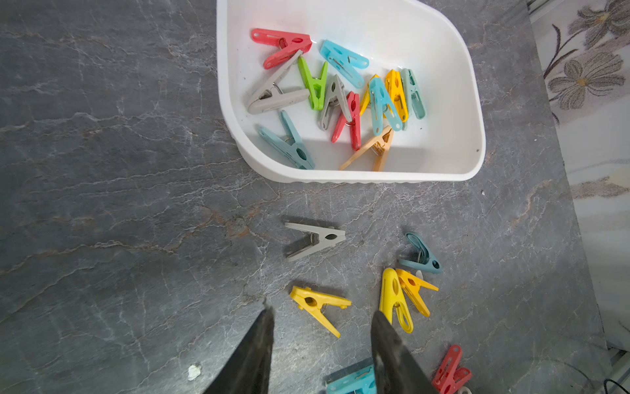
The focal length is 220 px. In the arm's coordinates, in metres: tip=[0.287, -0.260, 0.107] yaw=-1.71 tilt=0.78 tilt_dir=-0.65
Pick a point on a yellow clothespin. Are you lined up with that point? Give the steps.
Yellow clothespin: pixel (307, 299)
Going straight down, the gripper lands at: (270, 282)
Gap right in the picture ≈ 0.032 m
Gap up in the picture ≈ -0.015 m
Picture right, in the arm's axes = (cos(yaw), sin(yaw)) = (cos(-1.71), sin(-1.71)) = (-0.139, -0.990)
Picture up, in the arm's axes = (-sin(yaw), cos(yaw)) = (0.990, -0.139)
Move = gap right × picture right + gap up × picture up = 0.032 × (-0.139, -0.990) + (-0.015) × (0.990, -0.139) = (-0.019, -0.030) m
New position = tip + move = (0.287, -0.260) + (-0.019, -0.030) = (0.268, -0.290) m
Distance to move = √((-0.019)² + (-0.030)²) = 0.036 m
Lined up (within 0.02 m)? 0.036 ≥ 0.02, so no
